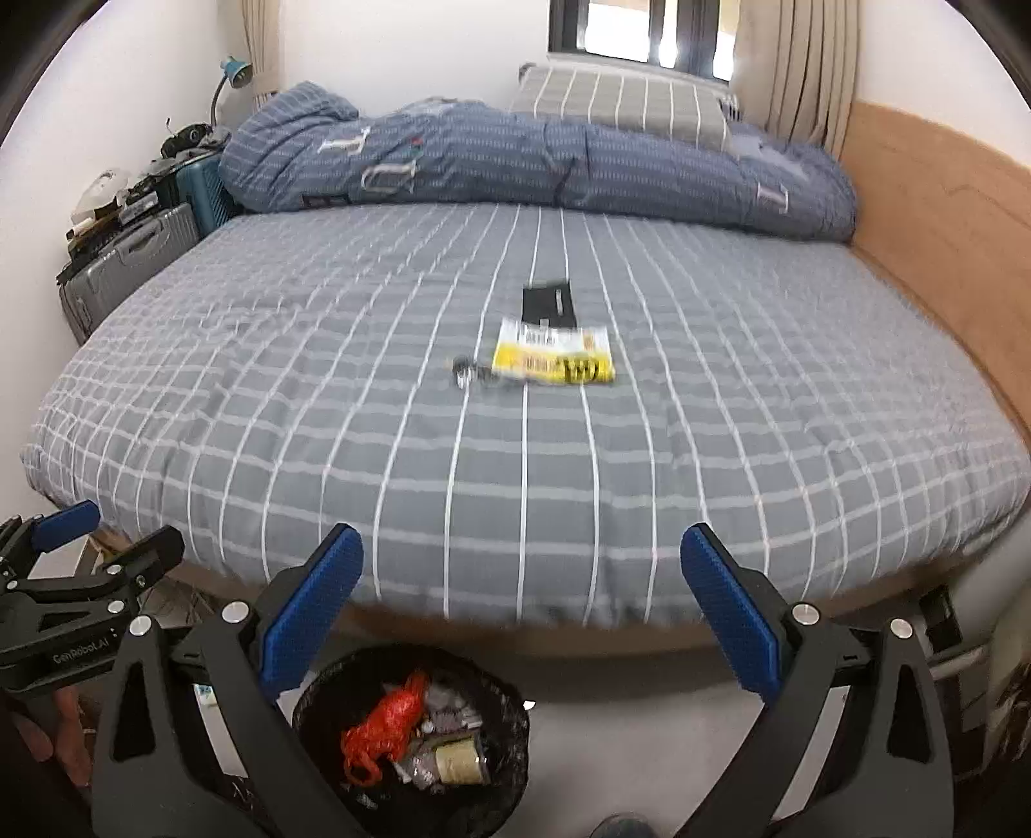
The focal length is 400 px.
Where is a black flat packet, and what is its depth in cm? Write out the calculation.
Position in the image: (549, 303)
Edge pixels: (521, 304), (572, 304)
Size in the image = 572 − 521 = 51 px
Actual size ≈ 6.0 cm
Distance = focal length × actual size ÷ size in the image = 400 × 6.0 ÷ 51 = 47.1 cm
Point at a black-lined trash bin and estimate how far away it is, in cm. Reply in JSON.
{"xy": [413, 732], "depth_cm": 39.1}
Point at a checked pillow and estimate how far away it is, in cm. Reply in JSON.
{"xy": [619, 104], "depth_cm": 79.9}
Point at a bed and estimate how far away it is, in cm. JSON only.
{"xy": [323, 387], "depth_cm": 34.0}
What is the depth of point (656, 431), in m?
0.31
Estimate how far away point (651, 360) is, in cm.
39.1
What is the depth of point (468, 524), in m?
0.25
